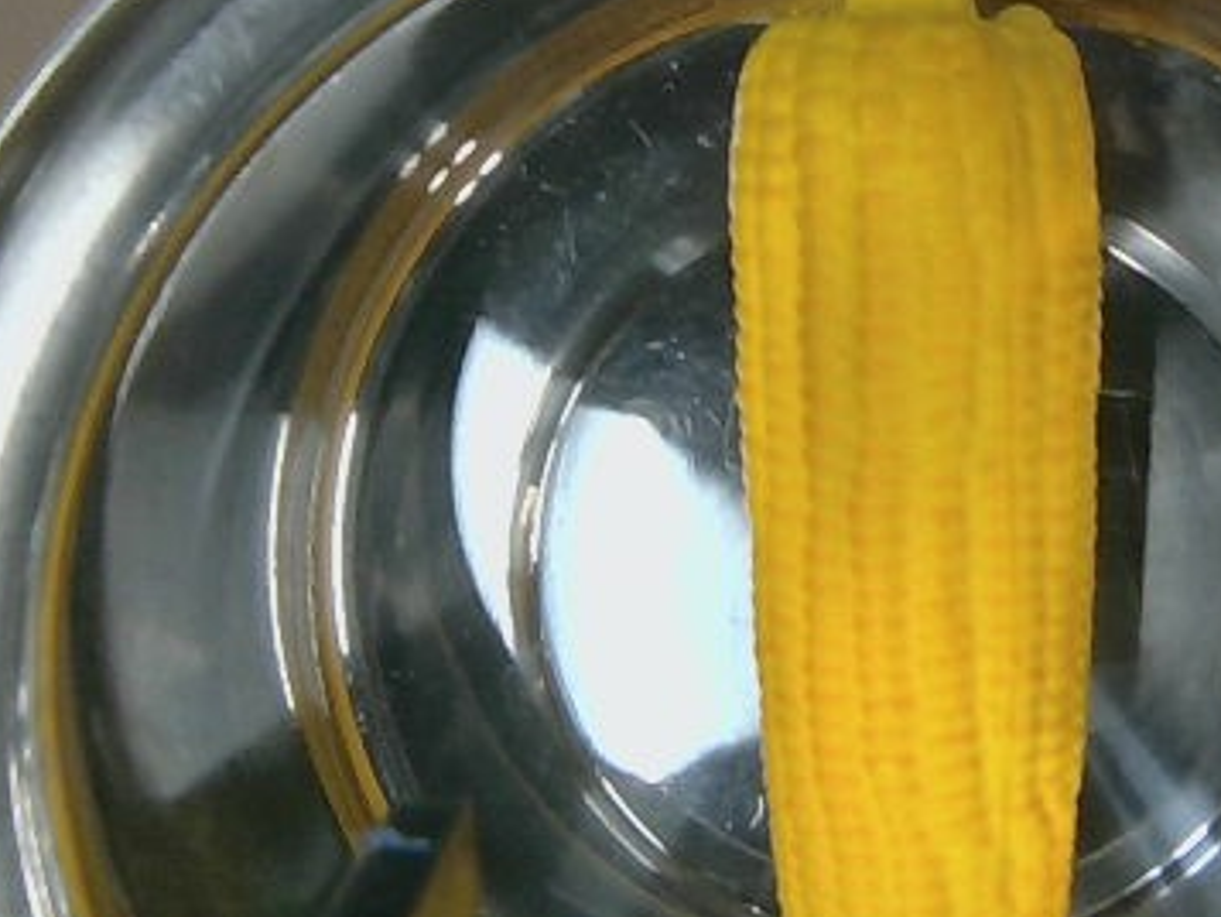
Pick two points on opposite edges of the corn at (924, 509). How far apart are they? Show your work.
Real span ≈ 4.6 cm
Opposite edges: (750, 509), (1092, 509)
Span in pixels = 1092 - 750 = 342 px
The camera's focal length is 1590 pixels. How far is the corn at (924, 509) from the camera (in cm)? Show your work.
Depth = focal length × real span / span in pixels = 1590 × 4.6 / 342 = 21.4 cm
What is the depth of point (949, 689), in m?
0.205
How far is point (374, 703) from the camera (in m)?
0.256
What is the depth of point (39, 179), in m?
0.169
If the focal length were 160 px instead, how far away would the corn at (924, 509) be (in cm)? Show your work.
Depth = focal length × real span / span in pixels = 160 × 4.6 / 342 = 2.2 cm
